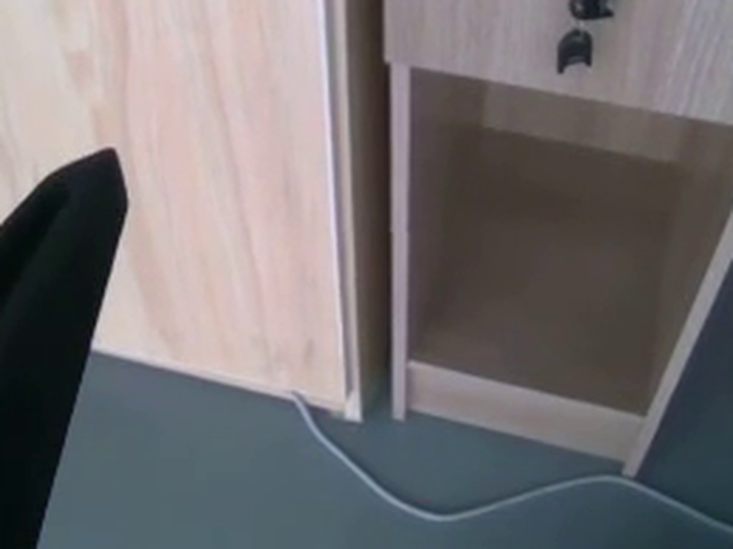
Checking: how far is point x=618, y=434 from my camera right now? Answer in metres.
1.033 m

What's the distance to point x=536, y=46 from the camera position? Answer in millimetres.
640 mm

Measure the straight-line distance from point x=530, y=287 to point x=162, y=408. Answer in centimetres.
46.1 cm

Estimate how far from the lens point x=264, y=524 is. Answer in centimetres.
105.5 cm

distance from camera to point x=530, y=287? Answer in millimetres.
1086 mm

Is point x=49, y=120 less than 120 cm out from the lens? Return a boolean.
true

